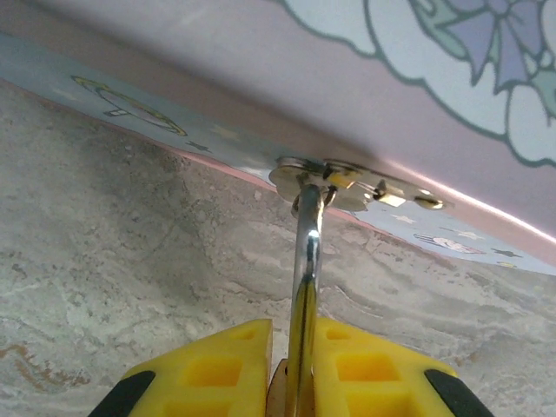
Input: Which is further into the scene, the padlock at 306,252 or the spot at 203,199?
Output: Farther: the spot at 203,199
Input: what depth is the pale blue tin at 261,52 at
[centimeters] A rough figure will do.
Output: 4 centimeters, roughly.
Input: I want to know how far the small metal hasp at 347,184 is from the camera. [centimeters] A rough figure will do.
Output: It's about 6 centimeters away.
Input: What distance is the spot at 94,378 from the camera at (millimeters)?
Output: I'd say 97 millimeters.
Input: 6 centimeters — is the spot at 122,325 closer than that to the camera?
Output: Nope
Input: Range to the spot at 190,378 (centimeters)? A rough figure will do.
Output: Around 7 centimeters.
